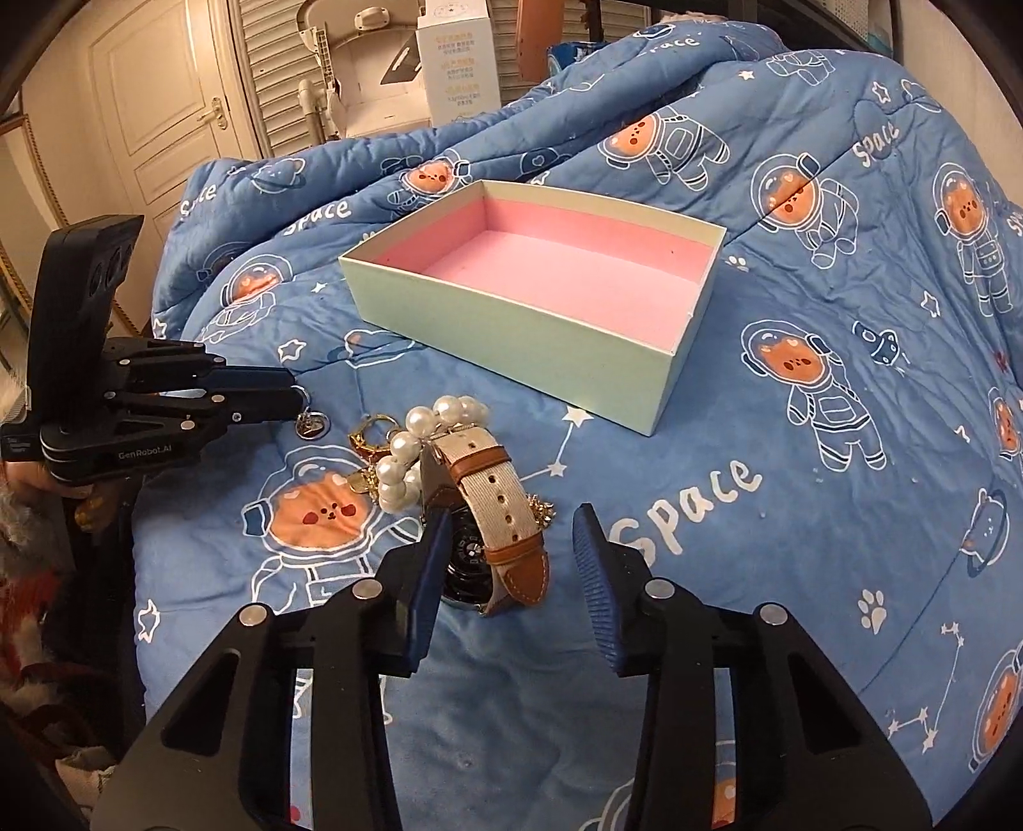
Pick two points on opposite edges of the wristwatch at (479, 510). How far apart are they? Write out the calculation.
Physical size ≈ 5.4 cm
Edge pixels: (445, 434), (521, 603)
Apparent size = √((521 - 445)² + (603 - 434)²) = 185 px
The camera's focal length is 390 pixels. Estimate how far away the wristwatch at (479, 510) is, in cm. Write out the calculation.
Depth = focal length · physical size / apparent size = 390 · 5.4 / 185 = 11.4 cm
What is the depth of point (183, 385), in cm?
16.5
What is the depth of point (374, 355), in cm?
22.0
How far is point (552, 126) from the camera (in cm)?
29.4
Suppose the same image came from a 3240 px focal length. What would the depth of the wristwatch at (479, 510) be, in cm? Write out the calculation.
Depth = focal length · physical size / apparent size = 3240 · 5.4 / 185 = 94.6 cm
